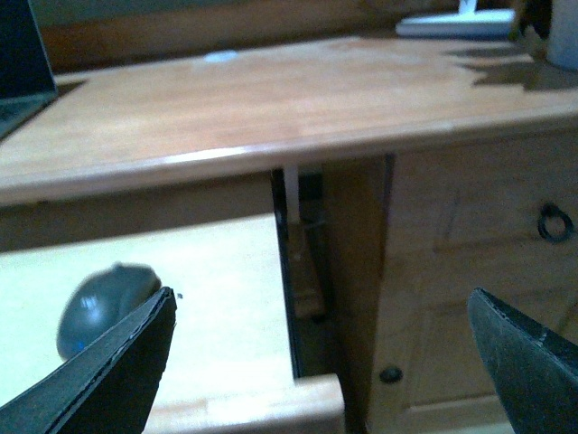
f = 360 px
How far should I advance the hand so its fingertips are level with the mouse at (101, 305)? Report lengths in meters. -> Close to 0.115 meters.
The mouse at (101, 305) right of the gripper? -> nope
